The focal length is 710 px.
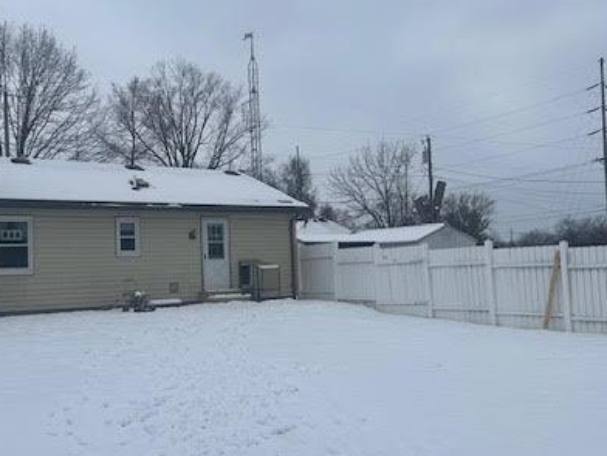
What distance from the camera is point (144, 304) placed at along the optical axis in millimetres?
17849

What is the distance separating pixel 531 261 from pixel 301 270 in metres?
9.34

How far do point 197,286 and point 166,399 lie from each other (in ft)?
41.2

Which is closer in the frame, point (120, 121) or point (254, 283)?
point (254, 283)

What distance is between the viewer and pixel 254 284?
20.7m

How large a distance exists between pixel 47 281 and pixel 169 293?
3.34m

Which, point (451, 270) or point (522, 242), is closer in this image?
point (451, 270)

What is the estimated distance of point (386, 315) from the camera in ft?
55.9

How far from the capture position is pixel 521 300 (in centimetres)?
1384

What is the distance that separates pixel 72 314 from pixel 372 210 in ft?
147

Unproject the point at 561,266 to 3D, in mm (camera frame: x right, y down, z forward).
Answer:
(4619, 680, 12977)

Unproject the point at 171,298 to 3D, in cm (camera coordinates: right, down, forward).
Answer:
(-361, 192, 1927)

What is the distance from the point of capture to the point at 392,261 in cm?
1754

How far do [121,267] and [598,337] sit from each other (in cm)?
1183

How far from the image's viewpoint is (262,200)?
21.4m

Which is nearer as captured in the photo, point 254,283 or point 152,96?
point 254,283

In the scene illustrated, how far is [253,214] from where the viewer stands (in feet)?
69.5

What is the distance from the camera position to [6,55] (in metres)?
38.7

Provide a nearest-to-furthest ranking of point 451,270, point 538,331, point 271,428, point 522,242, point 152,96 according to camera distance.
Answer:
1. point 271,428
2. point 538,331
3. point 451,270
4. point 152,96
5. point 522,242

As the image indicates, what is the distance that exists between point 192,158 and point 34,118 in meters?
10.8

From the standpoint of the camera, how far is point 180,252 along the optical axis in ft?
64.7

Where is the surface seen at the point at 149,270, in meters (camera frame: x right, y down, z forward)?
(-4.17, 1.15, 19.11)

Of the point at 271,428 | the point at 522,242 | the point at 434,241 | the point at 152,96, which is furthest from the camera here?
the point at 522,242
